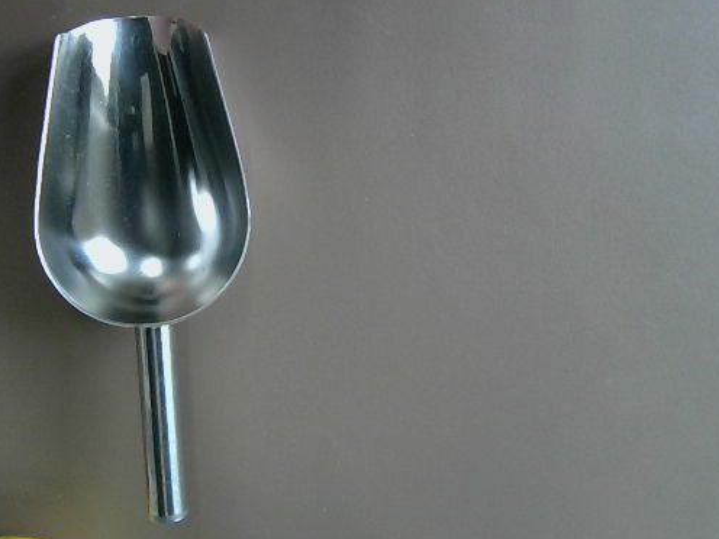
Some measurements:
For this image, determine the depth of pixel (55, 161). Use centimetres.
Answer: 30.1
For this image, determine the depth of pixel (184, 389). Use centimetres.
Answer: 36.1
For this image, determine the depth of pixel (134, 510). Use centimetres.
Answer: 37.1
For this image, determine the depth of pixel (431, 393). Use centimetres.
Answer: 37.8
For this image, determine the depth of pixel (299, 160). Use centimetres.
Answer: 34.3
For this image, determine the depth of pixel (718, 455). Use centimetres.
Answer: 40.7
